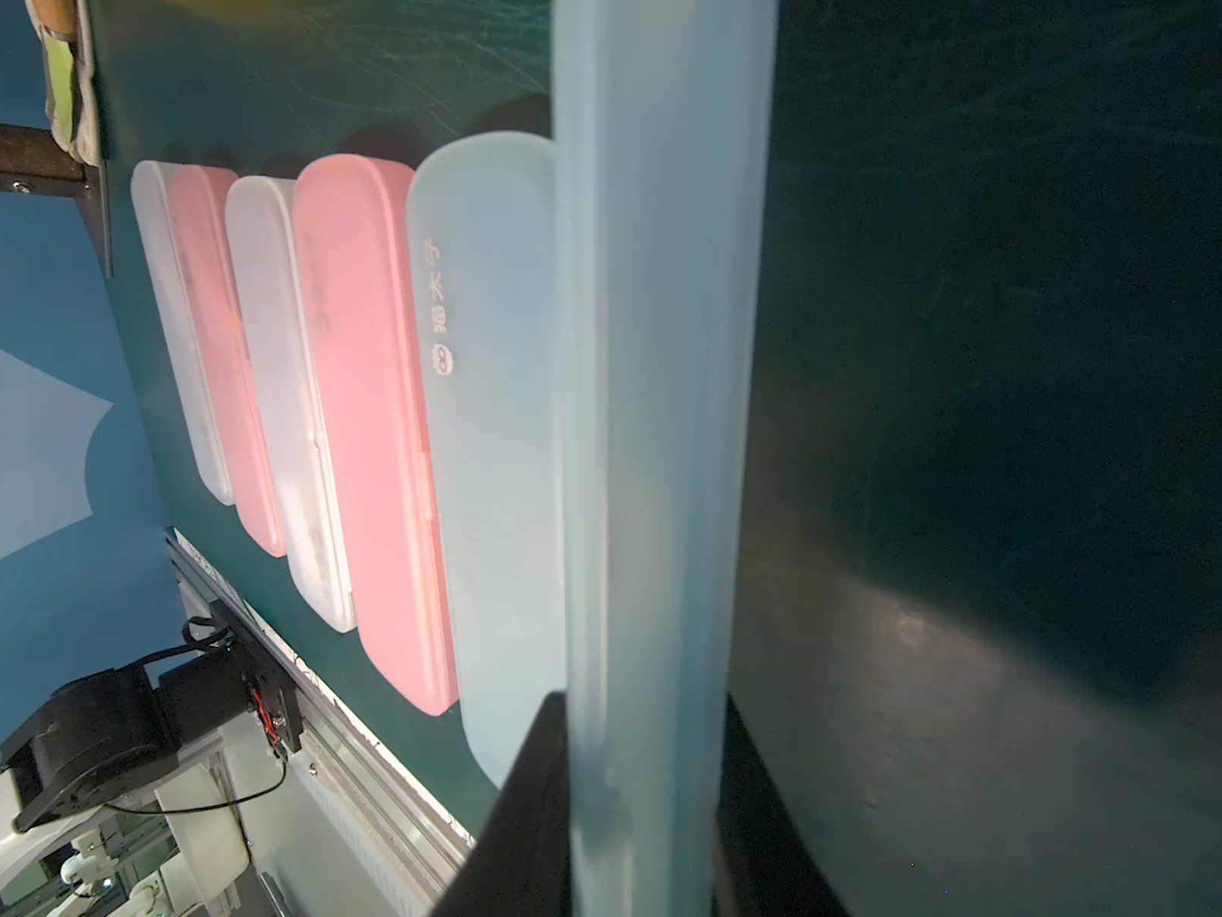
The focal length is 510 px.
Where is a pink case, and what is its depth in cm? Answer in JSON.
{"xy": [352, 189], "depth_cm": 17.7}
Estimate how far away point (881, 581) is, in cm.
11.1
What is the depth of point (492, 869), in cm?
6.1
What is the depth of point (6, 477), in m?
0.565
